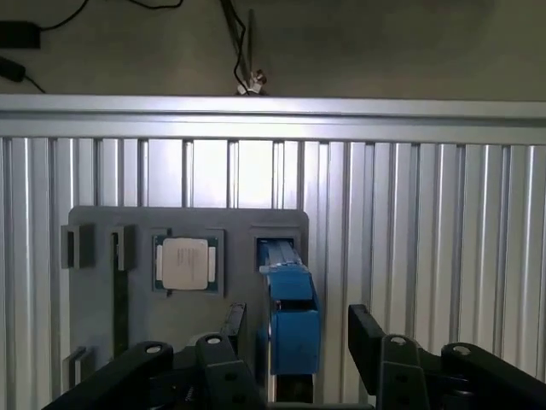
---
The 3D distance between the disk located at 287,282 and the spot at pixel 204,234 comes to 0.162 m.
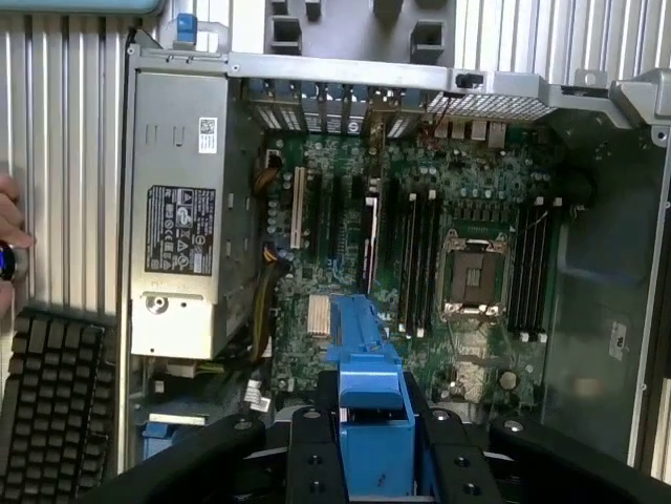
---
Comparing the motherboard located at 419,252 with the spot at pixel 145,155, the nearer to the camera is the spot at pixel 145,155.
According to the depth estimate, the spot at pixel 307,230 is 0.444 m from the camera.
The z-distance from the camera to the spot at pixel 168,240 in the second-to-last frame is 0.273 m.
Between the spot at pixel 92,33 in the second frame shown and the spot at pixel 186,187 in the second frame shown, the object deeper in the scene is the spot at pixel 92,33 in the second frame shown.
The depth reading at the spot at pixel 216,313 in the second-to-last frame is 0.289 m.
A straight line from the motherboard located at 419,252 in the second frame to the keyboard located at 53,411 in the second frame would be 0.447 m long.
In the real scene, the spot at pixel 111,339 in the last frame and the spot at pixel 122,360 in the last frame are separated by 0.175 m, point to point.
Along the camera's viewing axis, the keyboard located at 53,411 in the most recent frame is 0.459 m out.
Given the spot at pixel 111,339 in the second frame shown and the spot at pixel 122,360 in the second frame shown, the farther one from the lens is the spot at pixel 111,339 in the second frame shown.
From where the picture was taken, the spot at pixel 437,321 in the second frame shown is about 0.462 m away.
